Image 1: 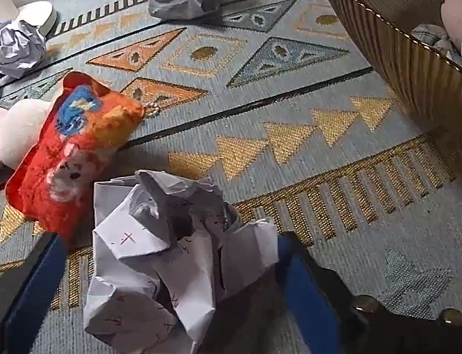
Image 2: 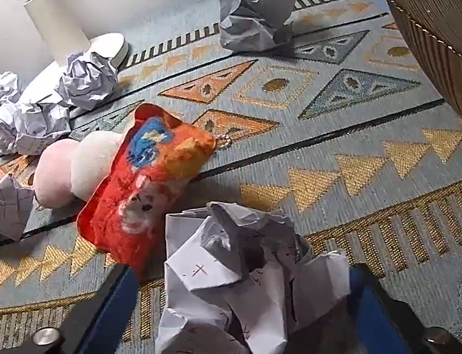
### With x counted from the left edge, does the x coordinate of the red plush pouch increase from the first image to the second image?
yes

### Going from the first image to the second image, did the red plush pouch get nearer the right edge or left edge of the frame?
right edge

